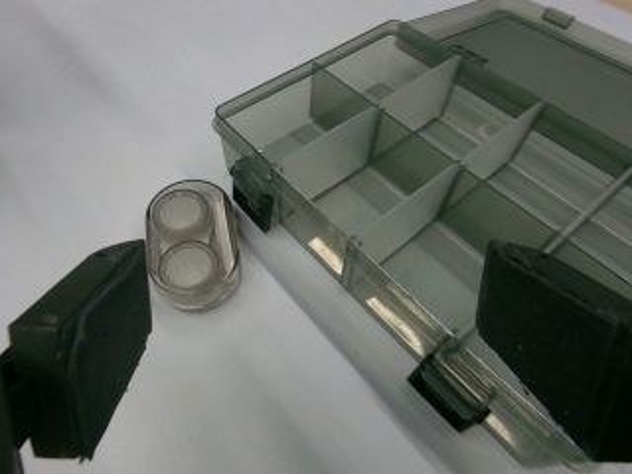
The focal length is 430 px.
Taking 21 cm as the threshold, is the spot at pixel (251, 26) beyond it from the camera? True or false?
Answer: True.
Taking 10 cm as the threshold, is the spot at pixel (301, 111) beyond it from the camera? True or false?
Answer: True.
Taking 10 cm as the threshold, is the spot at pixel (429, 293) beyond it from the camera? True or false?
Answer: True.
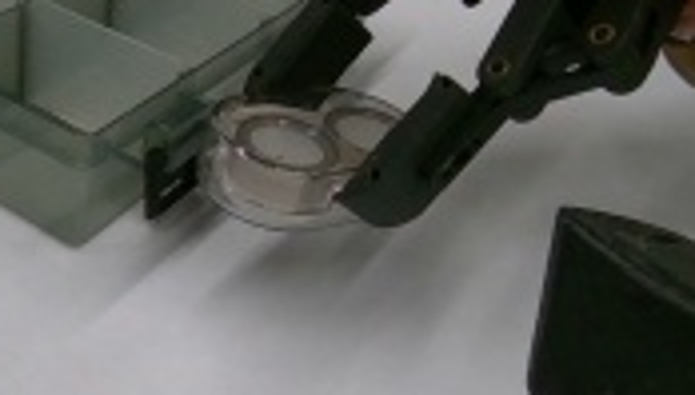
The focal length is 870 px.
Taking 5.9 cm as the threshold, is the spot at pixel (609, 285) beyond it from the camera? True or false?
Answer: True.
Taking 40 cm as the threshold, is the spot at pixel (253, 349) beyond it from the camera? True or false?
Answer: False.
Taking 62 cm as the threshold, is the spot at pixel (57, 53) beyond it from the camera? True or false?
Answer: False.
